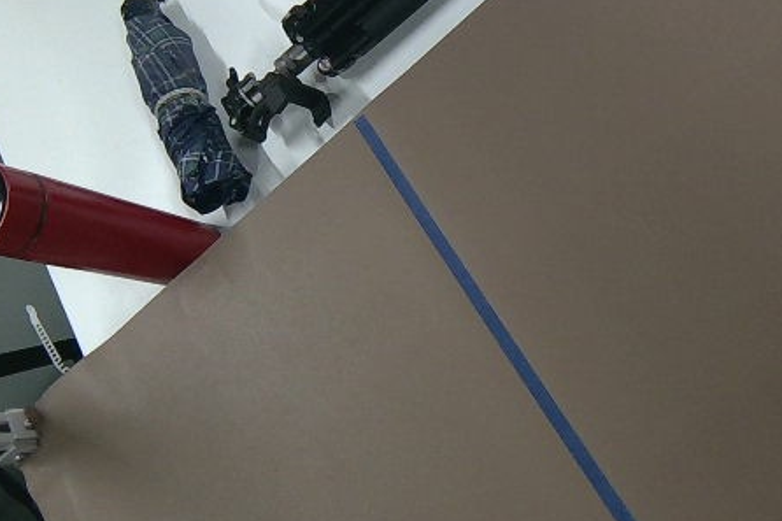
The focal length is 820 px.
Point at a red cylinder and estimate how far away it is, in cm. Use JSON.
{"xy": [13, 213], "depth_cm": 56.4}
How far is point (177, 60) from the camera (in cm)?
77.5
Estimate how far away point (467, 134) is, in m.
0.571
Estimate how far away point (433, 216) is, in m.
0.571
